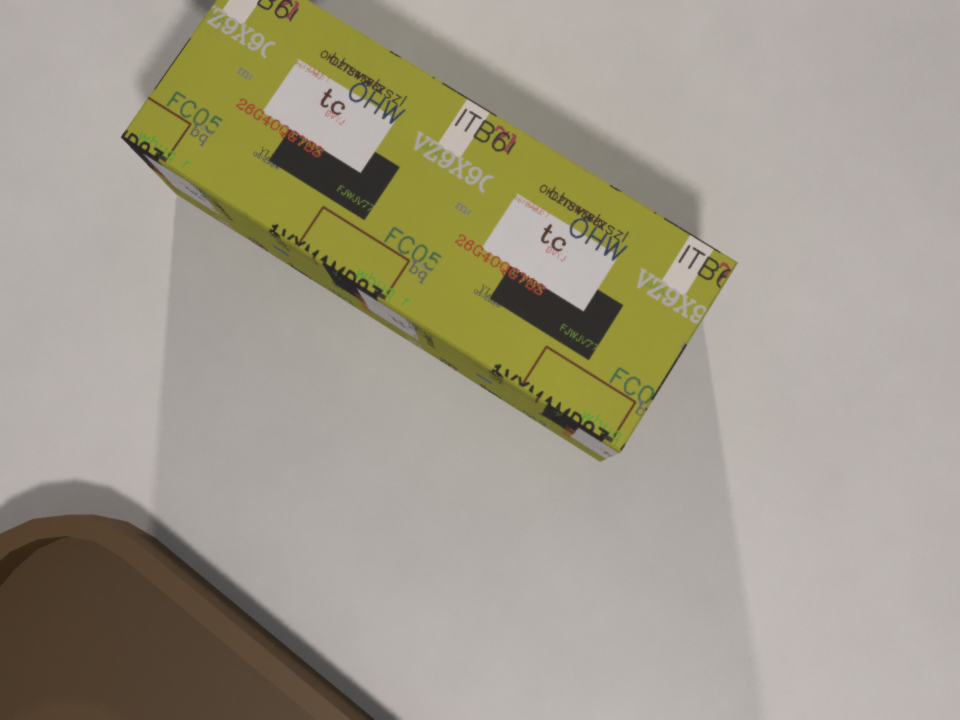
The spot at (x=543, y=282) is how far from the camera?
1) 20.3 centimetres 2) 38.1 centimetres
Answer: 2
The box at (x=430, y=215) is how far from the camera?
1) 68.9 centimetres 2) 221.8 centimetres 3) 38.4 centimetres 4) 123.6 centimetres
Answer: 3
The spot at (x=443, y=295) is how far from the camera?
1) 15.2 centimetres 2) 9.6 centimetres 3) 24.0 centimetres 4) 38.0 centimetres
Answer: 4
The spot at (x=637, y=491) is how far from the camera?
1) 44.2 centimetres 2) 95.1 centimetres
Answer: 1
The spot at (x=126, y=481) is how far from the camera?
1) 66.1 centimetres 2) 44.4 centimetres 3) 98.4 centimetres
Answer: 2
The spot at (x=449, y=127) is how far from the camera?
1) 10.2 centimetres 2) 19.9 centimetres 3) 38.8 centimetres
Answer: 3
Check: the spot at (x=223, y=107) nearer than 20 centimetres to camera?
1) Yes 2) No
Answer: 2
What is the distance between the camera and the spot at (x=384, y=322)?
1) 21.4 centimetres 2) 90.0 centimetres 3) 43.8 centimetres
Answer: 3
